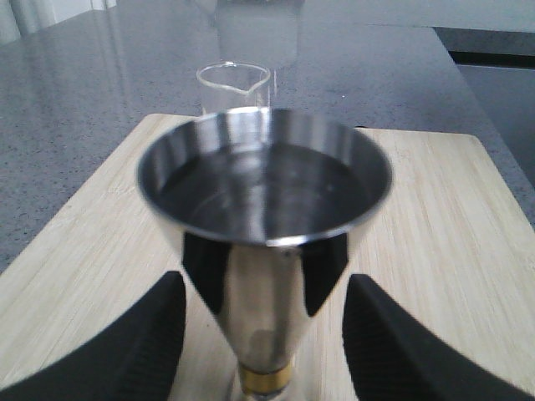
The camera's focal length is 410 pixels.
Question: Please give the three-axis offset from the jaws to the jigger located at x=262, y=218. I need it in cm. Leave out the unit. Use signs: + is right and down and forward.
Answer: -0.1, -3.3, -1.5

